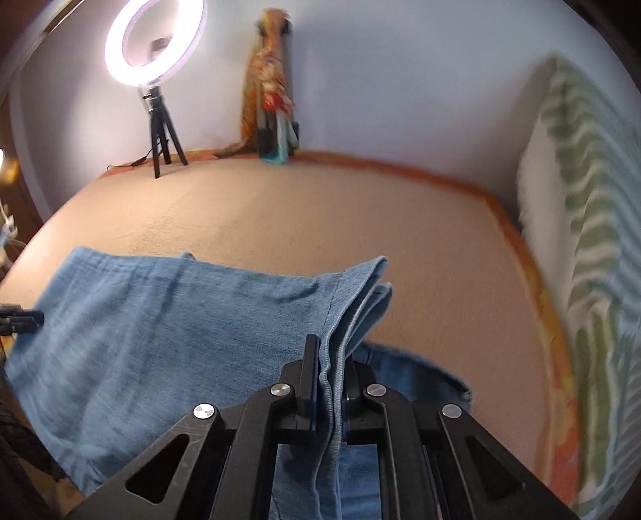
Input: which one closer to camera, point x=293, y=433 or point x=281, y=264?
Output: point x=293, y=433
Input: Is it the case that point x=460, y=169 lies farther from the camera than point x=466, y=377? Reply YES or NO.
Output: YES
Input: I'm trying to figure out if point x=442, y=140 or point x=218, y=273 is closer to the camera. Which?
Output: point x=218, y=273
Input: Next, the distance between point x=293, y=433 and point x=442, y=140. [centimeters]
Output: ~57.4 centimeters
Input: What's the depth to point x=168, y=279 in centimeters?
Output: ~19.7 centimeters
